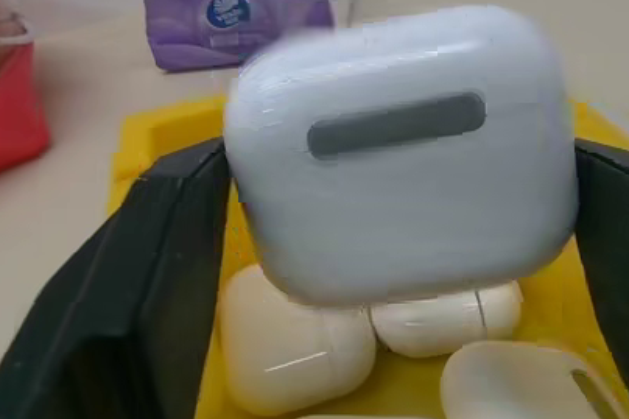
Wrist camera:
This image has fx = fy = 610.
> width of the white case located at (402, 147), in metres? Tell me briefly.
To fit around the white case located at (402, 147), the fingers should spread 0.049 m.
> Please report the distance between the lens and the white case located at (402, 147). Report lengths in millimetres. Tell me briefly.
In this image, the depth of the white case located at (402, 147) is roughly 87 mm.
